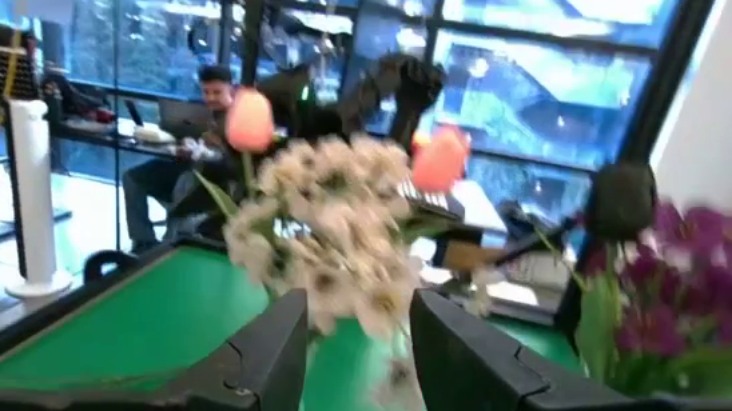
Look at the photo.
<question>Suppose the lens is sharp at the distance of the laptop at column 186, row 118. Is the pink flower at column 249, row 118 blurry from being in front of the focus or behind the focus?</question>
<answer>in front of the focus</answer>
<question>If the true camera distance of the pink flower at column 249, row 118 were mistakenly recorded as the distance of the laptop, would the recorded value for the laptop be too low or too high?</question>
<answer>too low</answer>
<question>Relative to the laptop, is the camera's pointing error a leftward one?</question>
<answer>no</answer>
<question>After flipping this image so left swaps with right, is the pink flower at column 249, row 118 on the right or left?</question>
<answer>right</answer>
<question>In which direction, right or left, would the pink flower at column 249, row 118 travel across the frame if it were taken away from the middle?</question>
<answer>left</answer>
